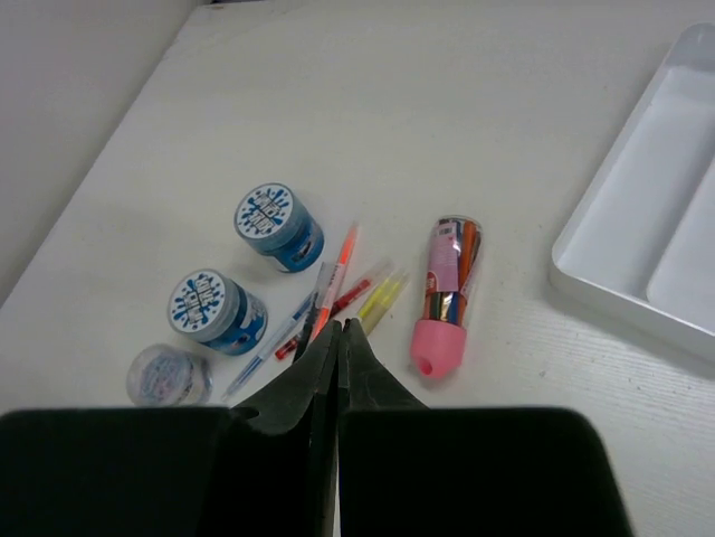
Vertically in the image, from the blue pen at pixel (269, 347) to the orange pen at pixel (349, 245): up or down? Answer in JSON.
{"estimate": "up"}

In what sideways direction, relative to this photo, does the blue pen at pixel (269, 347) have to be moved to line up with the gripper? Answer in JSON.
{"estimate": "right"}

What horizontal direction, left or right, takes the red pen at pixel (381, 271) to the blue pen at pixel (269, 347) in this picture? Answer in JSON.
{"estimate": "left"}

